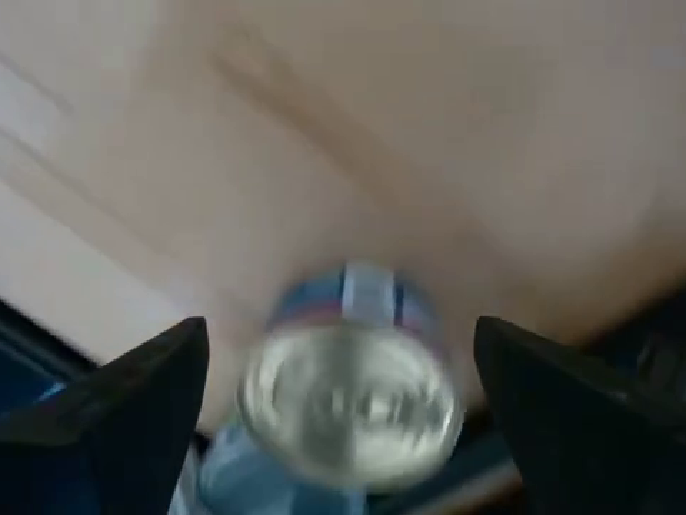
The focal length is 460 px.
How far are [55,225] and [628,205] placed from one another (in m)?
0.234

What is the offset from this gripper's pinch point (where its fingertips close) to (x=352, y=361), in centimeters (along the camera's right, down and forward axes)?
(0.1, 1.9, 6.2)

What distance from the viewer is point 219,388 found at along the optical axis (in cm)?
24.1

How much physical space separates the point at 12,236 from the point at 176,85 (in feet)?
0.386

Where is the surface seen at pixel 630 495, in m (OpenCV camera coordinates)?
(0.041, 0.034, 0.069)

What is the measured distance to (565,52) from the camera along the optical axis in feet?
0.491

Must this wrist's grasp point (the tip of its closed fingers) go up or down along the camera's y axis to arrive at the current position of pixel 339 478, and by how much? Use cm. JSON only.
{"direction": "down", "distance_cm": 7.4}

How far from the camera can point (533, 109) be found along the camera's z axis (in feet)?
0.521

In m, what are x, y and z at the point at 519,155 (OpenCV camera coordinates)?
(0.061, -0.035, 0.167)

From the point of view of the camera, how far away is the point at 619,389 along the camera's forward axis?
0.072 m

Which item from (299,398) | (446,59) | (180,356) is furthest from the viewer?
(299,398)

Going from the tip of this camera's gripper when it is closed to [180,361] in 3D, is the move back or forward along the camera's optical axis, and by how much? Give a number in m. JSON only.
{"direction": "back", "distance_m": 0.027}

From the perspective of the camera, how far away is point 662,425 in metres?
0.063

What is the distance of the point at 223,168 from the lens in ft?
0.591

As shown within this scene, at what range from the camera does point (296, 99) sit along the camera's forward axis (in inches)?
6.47

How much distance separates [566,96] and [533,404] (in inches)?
4.28

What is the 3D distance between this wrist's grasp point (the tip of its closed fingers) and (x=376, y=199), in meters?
0.082

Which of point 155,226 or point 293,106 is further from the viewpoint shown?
point 155,226

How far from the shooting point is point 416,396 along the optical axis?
0.578 ft

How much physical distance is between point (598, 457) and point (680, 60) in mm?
132

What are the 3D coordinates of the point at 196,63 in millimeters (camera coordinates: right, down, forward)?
(-52, -69, 162)

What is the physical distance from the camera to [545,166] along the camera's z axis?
16.8 cm

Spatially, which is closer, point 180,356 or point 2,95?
point 180,356

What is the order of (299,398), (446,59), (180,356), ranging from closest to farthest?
1. (180,356)
2. (446,59)
3. (299,398)

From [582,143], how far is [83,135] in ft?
0.610

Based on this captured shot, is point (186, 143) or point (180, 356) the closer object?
point (180, 356)

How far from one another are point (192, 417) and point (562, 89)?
0.482 feet
